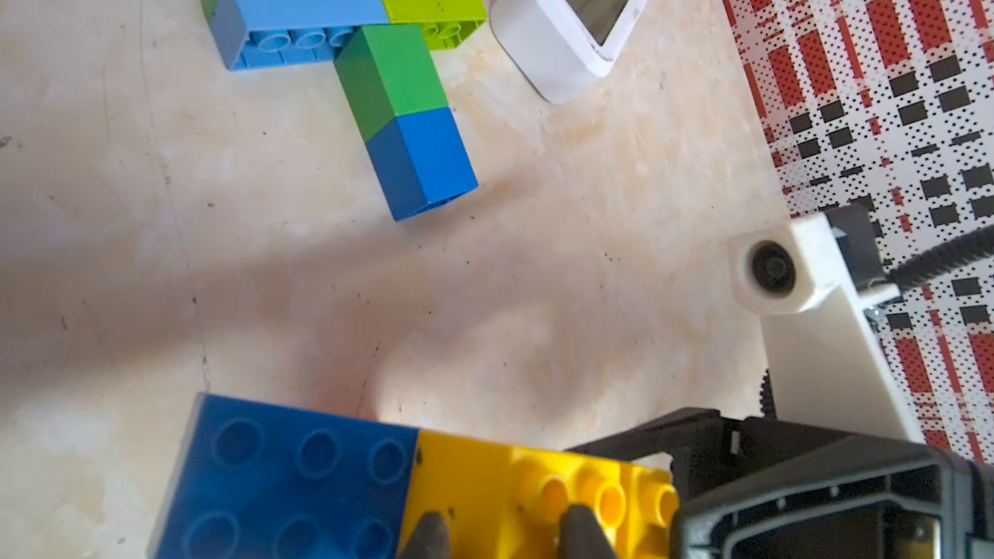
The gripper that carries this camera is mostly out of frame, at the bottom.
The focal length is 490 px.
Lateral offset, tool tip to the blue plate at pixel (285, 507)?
4.4 centimeters left
